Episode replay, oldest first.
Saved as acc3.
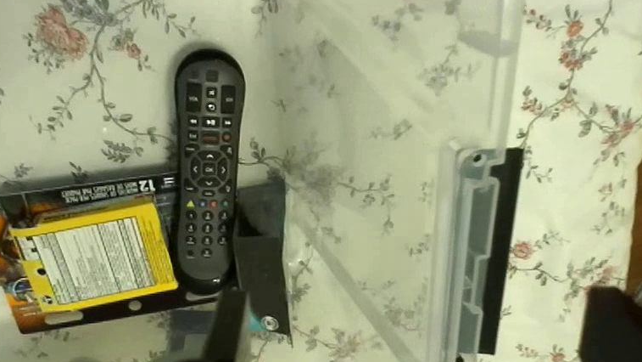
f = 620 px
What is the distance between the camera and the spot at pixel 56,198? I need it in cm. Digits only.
48

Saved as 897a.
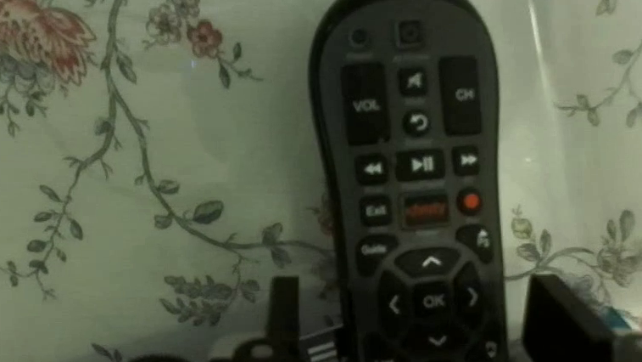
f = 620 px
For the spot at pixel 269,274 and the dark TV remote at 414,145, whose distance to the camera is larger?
spot at pixel 269,274

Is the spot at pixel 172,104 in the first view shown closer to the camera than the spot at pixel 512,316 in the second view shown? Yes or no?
no

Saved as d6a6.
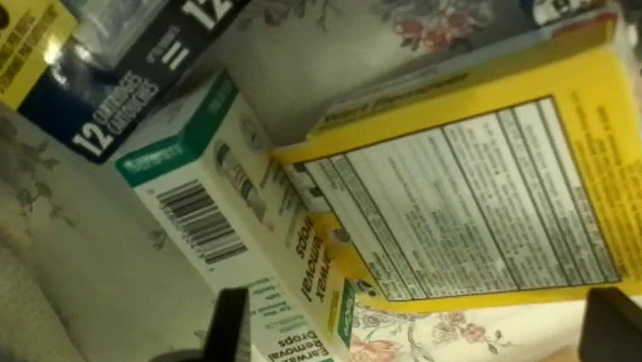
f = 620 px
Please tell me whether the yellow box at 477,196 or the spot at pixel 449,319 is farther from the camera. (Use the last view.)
spot at pixel 449,319

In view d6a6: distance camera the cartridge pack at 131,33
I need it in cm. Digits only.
18

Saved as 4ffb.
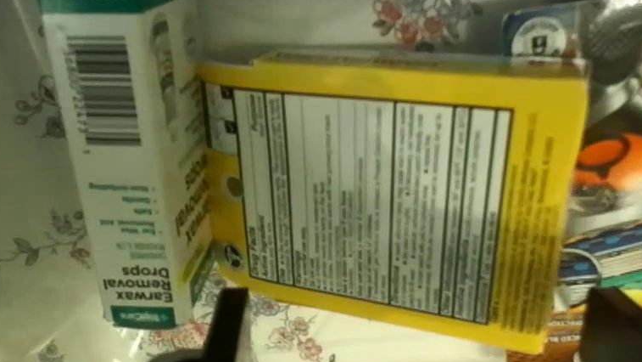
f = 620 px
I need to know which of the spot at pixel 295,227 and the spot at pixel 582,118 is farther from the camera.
spot at pixel 295,227

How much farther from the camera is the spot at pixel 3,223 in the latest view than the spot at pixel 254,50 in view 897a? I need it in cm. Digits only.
3

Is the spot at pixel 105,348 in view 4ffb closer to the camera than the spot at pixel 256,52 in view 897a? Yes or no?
no

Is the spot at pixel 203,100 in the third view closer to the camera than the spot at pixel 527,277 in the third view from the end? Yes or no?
yes

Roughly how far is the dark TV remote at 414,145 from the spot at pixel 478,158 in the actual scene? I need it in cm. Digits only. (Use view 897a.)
2

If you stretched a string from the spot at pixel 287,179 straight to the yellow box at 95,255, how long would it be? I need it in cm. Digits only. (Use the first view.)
17

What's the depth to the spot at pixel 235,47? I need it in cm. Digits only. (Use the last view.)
20

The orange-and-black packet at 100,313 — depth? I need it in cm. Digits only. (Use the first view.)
53

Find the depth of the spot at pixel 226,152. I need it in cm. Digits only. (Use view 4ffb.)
19

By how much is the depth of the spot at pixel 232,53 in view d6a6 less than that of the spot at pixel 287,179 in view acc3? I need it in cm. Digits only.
34

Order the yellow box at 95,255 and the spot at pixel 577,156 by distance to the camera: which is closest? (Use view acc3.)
yellow box at 95,255

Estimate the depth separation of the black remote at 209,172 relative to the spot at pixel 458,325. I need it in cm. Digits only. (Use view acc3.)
18

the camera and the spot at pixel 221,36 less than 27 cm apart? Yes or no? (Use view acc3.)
no

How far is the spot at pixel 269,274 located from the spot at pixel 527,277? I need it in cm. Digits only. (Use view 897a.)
9

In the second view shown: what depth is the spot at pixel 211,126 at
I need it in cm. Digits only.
19

